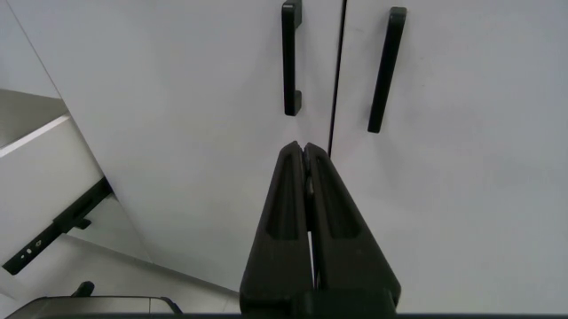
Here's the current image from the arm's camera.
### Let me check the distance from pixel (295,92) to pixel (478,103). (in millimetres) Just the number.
150

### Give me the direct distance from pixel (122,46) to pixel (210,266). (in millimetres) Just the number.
440

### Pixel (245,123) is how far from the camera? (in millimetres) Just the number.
328

